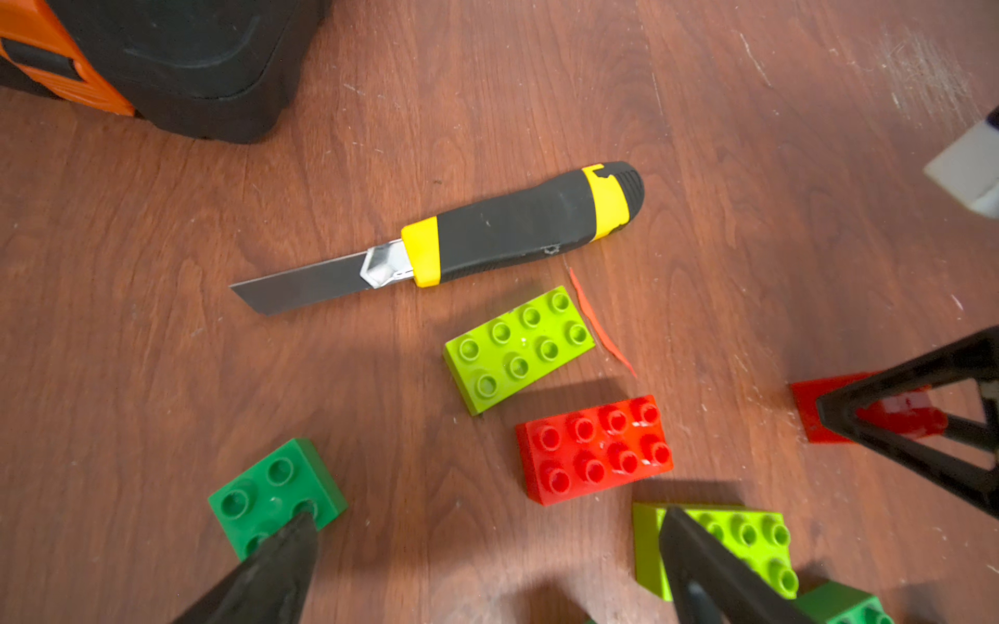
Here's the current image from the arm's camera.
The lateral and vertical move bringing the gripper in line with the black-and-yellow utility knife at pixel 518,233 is 1.3 cm right and 4.6 cm up.
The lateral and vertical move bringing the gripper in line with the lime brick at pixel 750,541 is 11.0 cm right and 5.8 cm down.
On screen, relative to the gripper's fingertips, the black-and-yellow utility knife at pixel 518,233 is higher.
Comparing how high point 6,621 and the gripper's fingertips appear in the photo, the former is lower.
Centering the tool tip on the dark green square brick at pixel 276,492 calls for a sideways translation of 7.6 cm left.
